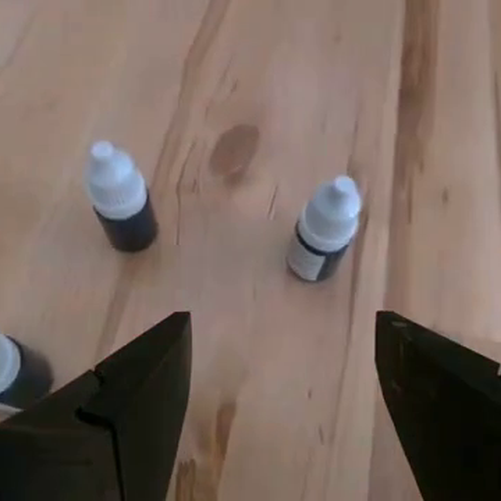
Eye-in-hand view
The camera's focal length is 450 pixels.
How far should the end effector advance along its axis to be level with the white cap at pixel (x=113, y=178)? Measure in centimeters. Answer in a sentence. Projected onto the approach axis, the distance from the fingertips to the white cap at pixel (x=113, y=178) comes to 3.5 cm.
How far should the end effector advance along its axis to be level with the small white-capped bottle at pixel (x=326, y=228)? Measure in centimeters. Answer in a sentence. Projected onto the approach axis, the distance from the fingertips to the small white-capped bottle at pixel (x=326, y=228) comes to 3.5 cm.
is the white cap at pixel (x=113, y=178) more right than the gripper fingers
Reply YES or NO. NO
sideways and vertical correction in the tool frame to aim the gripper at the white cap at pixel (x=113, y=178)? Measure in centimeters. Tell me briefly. Shift 4.9 cm left and 3.0 cm up.
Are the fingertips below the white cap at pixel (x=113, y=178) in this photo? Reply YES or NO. YES.
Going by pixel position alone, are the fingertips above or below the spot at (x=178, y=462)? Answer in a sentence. The fingertips appear above the spot at (x=178, y=462) in the photo.
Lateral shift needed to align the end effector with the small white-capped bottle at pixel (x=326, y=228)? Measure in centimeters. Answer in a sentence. Centering the tool tip on the small white-capped bottle at pixel (x=326, y=228) calls for a sideways translation of 1.4 cm right.
